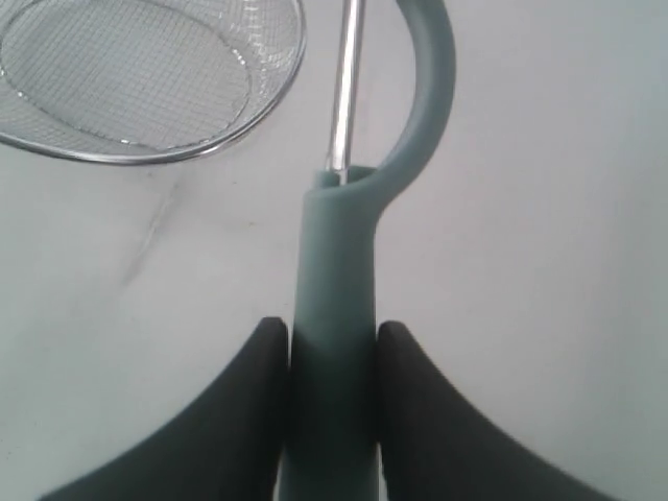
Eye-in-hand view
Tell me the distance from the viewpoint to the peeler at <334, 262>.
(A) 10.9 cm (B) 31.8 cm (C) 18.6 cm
(A)
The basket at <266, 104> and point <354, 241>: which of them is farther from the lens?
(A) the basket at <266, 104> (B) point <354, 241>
(A)
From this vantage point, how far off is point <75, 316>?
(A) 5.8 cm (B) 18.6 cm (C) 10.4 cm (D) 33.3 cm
(D)
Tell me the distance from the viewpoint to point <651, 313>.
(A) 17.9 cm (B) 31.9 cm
(B)
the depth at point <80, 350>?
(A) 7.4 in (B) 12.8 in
(B)
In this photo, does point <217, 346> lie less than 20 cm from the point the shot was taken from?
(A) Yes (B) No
(B)
